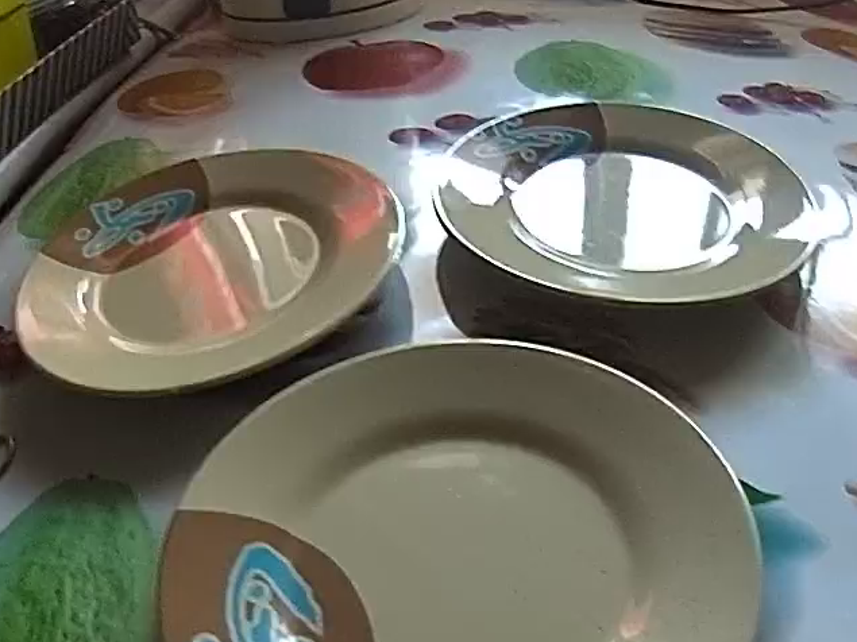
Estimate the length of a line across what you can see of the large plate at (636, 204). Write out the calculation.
Real size: about 14.5 cm
Edge pixels: (443, 175), (817, 231)
Size in the image = sqrt((817 - 443)^2 + (231 - 175)^2) = 378 px
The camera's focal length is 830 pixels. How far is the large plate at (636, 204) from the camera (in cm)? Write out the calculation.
Distance = focal length * real size / size in the image = 830 * 14.5 / 378 = 31.8 cm
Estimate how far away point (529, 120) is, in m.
0.34
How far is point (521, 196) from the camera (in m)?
0.32
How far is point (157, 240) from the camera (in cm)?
30.0
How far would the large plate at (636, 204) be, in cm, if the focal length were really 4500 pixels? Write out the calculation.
Distance = focal length * real size / size in the image = 4500 * 14.5 / 378 = 172.6 cm
